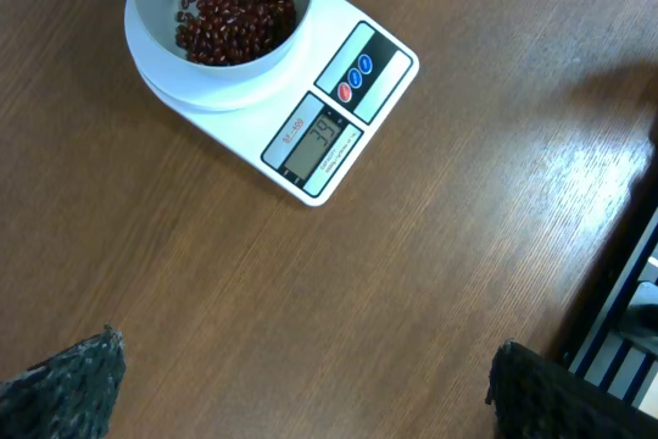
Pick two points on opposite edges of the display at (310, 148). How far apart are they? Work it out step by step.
Actual size ≈ 5.2 cm
Endpoints: (293, 173), (331, 121)
Size in pixels = √((331 - 293)² + (173 - 121)²) = 64 px
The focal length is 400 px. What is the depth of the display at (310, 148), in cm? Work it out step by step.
Distance = focal length × actual size / size in pixels = 400 × 5.2 / 64 = 32.5 cm
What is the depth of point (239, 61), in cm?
28.7
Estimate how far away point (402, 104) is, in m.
0.337
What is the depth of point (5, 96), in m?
0.336
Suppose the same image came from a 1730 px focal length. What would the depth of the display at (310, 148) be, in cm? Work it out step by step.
Distance = focal length × actual size / size in pixels = 1730 × 5.2 / 64 = 140.6 cm
